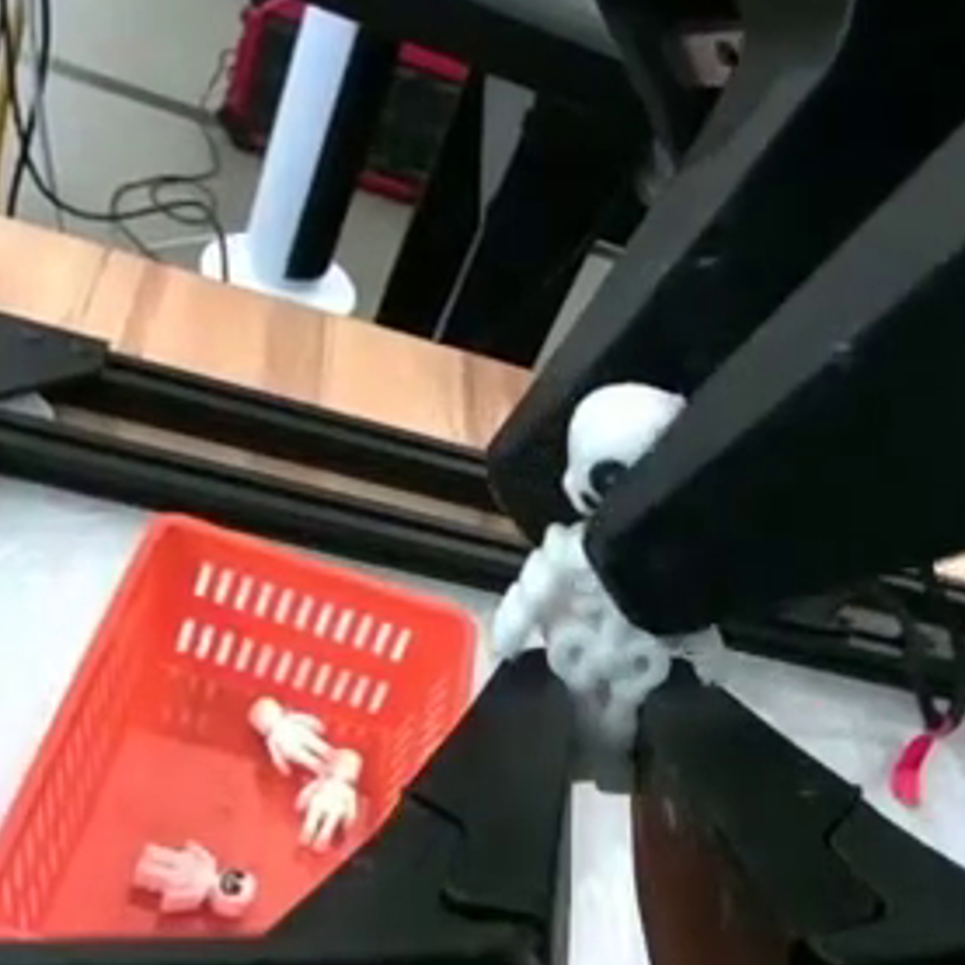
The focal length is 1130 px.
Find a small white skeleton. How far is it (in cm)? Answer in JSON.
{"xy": [175, 869], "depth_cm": 32.5}
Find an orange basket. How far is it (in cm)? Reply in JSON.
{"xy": [245, 621], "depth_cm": 38.3}
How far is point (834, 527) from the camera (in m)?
0.09
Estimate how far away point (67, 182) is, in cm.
204.7
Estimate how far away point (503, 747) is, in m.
0.08
